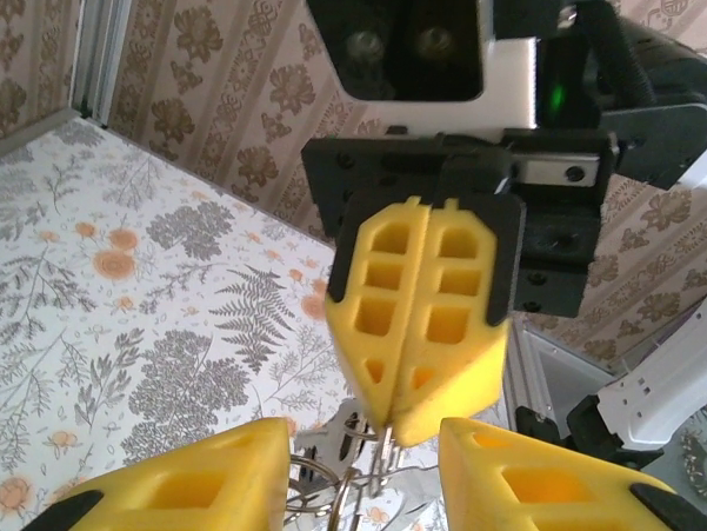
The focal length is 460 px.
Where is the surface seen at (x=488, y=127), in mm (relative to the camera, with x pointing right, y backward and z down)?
(45, -151, -45)

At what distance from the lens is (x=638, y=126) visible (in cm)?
19.7

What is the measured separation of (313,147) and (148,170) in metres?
0.539

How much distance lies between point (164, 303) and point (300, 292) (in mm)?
175

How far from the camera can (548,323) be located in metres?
0.830

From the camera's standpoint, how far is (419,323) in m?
0.120

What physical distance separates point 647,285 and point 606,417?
1.209 feet

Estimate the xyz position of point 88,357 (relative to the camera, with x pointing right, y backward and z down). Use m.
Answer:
(-0.237, -0.407, 0.082)

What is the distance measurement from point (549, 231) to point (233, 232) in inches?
20.39

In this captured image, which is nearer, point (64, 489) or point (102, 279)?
point (64, 489)

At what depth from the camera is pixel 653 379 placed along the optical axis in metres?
0.455

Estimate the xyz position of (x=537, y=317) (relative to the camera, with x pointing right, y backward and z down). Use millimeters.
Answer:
(332, -824, 94)

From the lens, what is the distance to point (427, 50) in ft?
0.379

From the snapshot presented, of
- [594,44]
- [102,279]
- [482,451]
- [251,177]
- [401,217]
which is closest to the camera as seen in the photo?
[482,451]

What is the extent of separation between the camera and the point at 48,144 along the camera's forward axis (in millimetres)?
564

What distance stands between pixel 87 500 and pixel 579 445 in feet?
1.845

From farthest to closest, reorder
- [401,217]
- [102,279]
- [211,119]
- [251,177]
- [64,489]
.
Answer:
[251,177]
[211,119]
[102,279]
[64,489]
[401,217]

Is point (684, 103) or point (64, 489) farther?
point (64, 489)

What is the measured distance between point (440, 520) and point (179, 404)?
0.944 ft

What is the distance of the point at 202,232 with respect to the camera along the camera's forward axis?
23.18 inches

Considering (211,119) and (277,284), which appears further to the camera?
(211,119)

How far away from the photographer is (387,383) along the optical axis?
0.115 m

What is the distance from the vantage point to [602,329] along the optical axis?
826 millimetres
